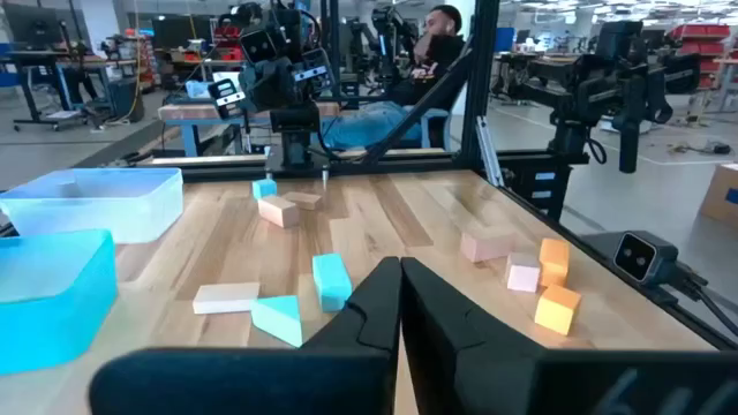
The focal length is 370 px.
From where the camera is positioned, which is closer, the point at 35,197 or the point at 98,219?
the point at 98,219

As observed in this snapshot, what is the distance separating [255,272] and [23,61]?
16.465 ft

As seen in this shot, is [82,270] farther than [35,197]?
No

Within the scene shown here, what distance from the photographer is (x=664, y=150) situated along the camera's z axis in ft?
13.985

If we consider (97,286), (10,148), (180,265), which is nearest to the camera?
(97,286)

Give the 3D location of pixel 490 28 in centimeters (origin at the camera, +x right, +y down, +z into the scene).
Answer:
(22.2, -34.1, 69.2)

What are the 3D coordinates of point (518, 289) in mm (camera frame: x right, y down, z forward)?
(159, 85, 403)

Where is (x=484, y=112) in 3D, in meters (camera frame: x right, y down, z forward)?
(0.228, -0.199, 0.753)

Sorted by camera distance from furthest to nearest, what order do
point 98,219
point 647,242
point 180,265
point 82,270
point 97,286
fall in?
point 98,219
point 180,265
point 647,242
point 97,286
point 82,270

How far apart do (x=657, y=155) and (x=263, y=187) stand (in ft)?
16.283

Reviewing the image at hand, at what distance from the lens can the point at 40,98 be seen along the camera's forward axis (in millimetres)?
4436

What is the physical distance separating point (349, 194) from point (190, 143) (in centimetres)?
148.5

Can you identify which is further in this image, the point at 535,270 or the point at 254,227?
the point at 254,227

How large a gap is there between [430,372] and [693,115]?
19.952 ft

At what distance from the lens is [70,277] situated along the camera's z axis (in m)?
0.388

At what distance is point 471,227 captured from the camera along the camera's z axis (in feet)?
1.773

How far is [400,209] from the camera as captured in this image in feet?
1.971

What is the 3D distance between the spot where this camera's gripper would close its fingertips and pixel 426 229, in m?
0.427

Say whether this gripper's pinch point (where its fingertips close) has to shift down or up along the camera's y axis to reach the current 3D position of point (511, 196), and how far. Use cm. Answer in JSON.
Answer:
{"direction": "up", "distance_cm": 4.4}

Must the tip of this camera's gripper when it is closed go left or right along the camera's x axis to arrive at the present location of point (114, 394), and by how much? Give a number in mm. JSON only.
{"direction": "left", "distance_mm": 35}

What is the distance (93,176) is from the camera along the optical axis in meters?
0.567

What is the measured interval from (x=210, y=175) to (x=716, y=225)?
10.987 ft

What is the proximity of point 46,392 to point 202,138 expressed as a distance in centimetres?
200.1

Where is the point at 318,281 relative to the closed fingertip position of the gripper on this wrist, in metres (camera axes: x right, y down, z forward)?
(-0.063, 0.051, 0.261)

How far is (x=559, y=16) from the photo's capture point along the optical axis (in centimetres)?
369.6

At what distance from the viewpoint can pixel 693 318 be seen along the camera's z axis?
0.359 metres

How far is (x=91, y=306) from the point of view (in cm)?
32.3
